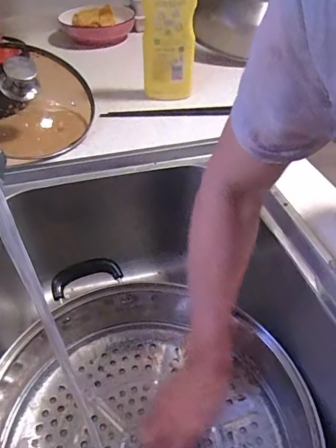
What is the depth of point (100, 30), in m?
0.924
